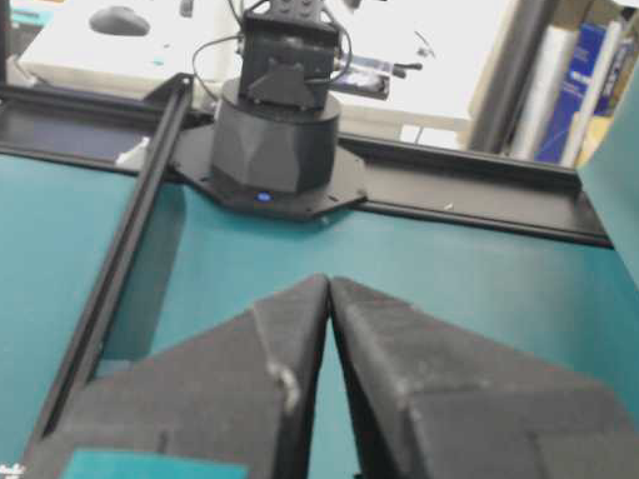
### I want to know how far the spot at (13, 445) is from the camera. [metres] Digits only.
0.494

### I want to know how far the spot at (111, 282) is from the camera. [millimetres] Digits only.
608

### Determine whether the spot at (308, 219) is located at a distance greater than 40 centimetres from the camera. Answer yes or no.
Yes

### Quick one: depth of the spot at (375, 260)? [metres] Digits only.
0.772

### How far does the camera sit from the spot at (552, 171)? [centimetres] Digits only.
101.3

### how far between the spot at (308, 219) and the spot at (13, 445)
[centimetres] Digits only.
38.1

